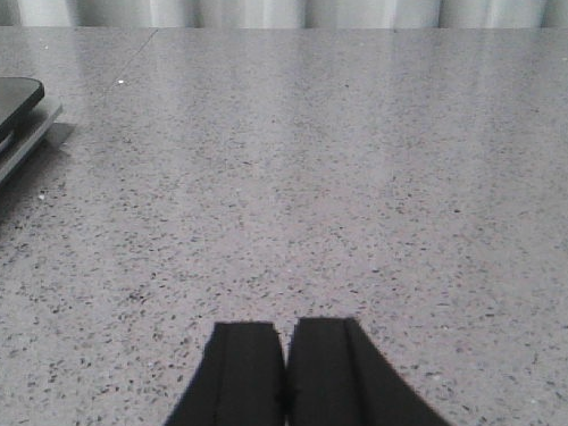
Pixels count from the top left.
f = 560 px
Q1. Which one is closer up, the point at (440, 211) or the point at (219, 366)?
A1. The point at (219, 366).

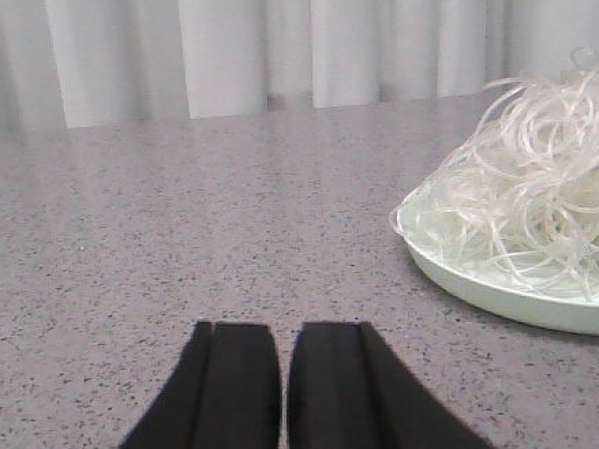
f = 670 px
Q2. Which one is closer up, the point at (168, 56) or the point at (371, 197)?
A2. The point at (371, 197).

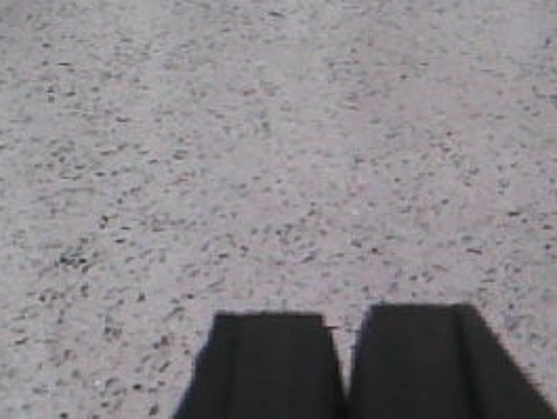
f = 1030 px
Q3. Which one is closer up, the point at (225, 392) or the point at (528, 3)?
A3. The point at (225, 392).

